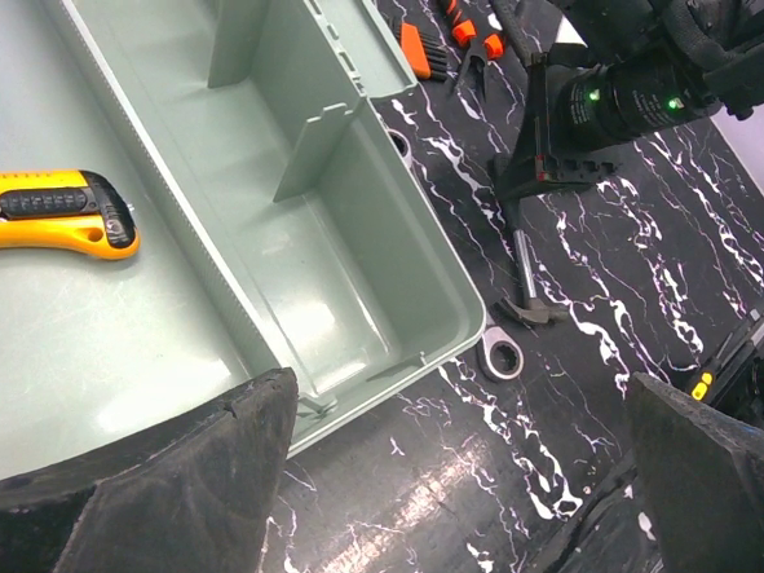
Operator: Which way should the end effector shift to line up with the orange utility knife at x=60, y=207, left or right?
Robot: left
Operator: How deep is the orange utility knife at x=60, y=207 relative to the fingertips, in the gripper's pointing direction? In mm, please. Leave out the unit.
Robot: 89
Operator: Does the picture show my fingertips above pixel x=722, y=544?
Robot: yes
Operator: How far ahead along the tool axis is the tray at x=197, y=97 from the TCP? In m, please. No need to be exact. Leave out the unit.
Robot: 0.30
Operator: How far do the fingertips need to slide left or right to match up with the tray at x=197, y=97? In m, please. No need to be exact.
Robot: left by 0.20
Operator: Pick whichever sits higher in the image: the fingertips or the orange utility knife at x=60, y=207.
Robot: the orange utility knife at x=60, y=207
